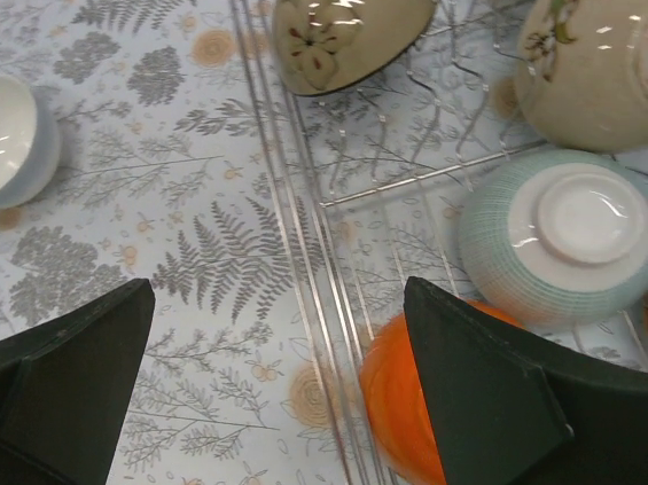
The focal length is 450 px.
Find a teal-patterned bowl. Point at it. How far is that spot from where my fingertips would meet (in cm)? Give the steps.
Where the fingertips would meet: at (277, 289), depth: about 14.9 cm
Teal-patterned bowl: at (554, 226), depth: about 23.2 cm
Ahead = object depth - fingertip depth = 23.2 - 14.9 = 8.3 cm
Right of the fingertips: about 14.3 cm
Down from the fingertips: about -2.1 cm
Straight-line distance = sqrt(ahead^2 + right^2 + down^2) = sqrt(8.3^2 + 14.3^2 + (-2.1)^2) = 16.7 cm
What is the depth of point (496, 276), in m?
0.262
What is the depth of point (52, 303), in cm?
39.1
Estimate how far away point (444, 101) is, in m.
0.348
